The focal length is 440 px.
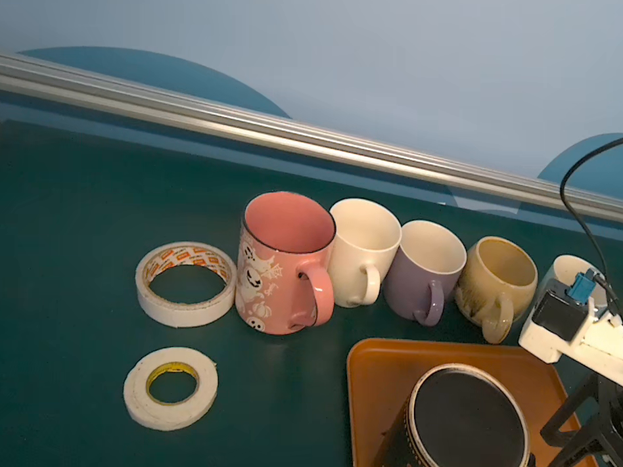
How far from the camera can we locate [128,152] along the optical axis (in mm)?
626

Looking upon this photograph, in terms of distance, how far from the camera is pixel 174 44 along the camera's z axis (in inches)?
23.52

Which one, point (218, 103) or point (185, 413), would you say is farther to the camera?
point (218, 103)

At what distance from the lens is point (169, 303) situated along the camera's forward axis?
457 millimetres

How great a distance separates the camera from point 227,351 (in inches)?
17.78

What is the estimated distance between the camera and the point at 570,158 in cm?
66.4

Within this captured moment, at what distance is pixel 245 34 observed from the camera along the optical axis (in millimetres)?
582

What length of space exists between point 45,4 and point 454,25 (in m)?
0.454

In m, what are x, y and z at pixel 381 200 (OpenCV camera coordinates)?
(0.109, -0.044, 0.661)

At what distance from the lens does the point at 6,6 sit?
1.935 ft

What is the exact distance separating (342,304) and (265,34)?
31.9 centimetres

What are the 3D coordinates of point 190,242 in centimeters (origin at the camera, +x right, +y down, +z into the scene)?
(-12.2, 1.2, 53.8)

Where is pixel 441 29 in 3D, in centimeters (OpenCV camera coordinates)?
(17.0, -24.3, 55.6)

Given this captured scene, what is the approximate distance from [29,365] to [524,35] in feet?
2.047

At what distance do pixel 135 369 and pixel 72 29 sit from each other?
0.383m

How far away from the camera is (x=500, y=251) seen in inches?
20.42

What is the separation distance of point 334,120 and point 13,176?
35.8 cm

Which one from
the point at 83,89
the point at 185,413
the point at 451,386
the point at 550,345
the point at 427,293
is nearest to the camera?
the point at 550,345

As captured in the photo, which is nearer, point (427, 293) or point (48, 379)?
point (48, 379)

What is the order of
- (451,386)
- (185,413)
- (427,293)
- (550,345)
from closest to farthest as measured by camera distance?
(550,345) < (451,386) < (185,413) < (427,293)

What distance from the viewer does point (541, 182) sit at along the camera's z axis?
0.654 m

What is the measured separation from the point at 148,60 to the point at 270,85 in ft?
0.452

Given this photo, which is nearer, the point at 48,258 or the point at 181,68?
the point at 48,258
